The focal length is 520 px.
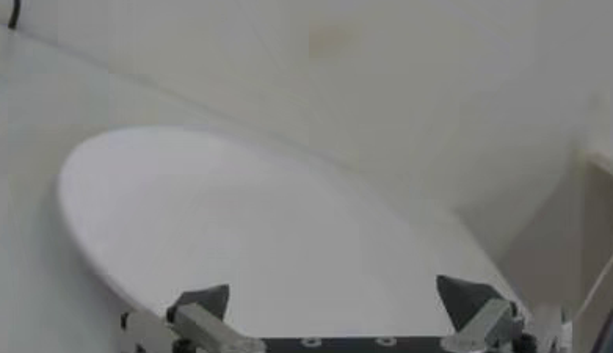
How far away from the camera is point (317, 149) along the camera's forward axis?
0.696 meters

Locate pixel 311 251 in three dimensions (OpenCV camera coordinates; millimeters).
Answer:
(4, 60, 413)

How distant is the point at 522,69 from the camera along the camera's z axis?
26.68 inches

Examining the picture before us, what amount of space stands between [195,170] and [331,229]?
0.131m

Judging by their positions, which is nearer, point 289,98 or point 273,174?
point 273,174

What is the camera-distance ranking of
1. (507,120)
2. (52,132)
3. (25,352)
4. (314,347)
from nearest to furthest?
(314,347) → (25,352) → (52,132) → (507,120)

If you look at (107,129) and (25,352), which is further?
(107,129)

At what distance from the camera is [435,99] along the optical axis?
684mm

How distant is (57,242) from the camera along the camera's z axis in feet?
0.977

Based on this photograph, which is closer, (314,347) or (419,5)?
(314,347)

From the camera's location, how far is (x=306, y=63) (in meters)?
0.660

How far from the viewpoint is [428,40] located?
0.658m

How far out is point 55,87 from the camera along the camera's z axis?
51.6 centimetres

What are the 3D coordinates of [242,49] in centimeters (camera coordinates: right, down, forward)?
(-8.1, -16.0, 65.0)

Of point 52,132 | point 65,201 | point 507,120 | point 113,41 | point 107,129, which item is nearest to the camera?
point 65,201

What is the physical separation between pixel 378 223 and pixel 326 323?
0.200 m

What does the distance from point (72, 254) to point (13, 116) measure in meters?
0.192

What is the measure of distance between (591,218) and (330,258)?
0.518m

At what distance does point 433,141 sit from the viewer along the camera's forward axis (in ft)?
2.304

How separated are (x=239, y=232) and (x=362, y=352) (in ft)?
0.804

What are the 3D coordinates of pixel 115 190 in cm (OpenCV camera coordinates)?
(-13.0, 1.0, 35.1)

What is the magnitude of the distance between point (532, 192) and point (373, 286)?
0.434 meters

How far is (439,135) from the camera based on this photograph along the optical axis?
700 mm
